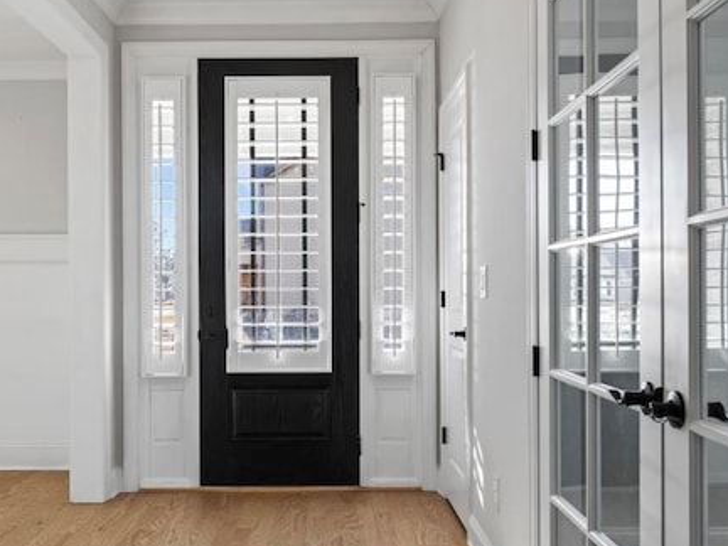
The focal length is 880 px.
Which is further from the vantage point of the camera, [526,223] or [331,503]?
[331,503]

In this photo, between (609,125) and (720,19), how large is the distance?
564mm

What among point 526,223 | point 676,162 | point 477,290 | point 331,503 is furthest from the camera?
point 331,503

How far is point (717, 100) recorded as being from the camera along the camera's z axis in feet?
4.95

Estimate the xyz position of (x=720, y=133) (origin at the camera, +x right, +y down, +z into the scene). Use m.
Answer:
(0.59, -0.23, 1.50)

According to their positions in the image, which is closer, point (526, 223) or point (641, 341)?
point (641, 341)

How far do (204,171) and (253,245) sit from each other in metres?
0.50

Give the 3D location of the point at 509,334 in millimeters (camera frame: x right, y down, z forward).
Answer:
(505, 214, 3083)

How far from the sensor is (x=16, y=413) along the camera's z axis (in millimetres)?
5437

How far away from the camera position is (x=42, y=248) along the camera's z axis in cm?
545

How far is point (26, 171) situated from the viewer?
17.9ft

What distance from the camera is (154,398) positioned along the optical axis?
4.97 metres

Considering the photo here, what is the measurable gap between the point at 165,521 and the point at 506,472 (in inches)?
75.5

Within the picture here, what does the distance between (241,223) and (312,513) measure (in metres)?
1.65

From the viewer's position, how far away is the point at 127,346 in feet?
16.1

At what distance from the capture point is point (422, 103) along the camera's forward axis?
16.6ft

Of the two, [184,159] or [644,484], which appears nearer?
[644,484]

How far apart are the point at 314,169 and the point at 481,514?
7.21 ft

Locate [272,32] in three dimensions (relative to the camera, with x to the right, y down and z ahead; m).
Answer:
(-0.53, -1.37, 5.02)

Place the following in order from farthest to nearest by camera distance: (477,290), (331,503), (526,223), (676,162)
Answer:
(331,503), (477,290), (526,223), (676,162)

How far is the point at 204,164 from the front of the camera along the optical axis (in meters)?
4.97

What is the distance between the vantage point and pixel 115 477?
4.81 meters

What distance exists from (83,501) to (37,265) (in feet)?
5.29
